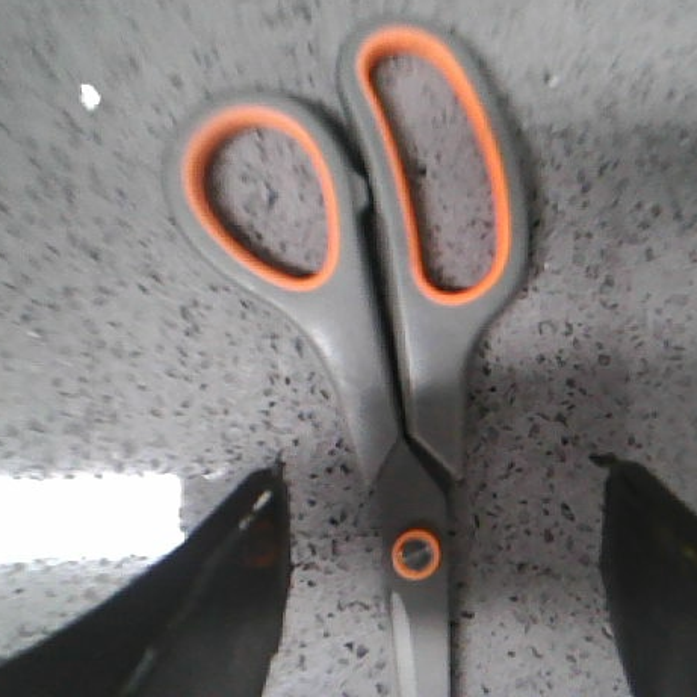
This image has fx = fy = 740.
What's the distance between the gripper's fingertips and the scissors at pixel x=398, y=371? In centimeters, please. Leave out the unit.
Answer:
6.0
